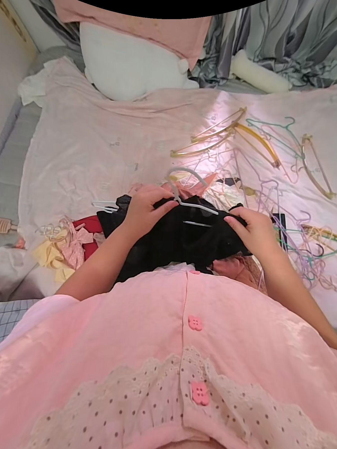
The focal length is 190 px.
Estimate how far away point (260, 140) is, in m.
1.060
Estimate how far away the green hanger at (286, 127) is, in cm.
108.5
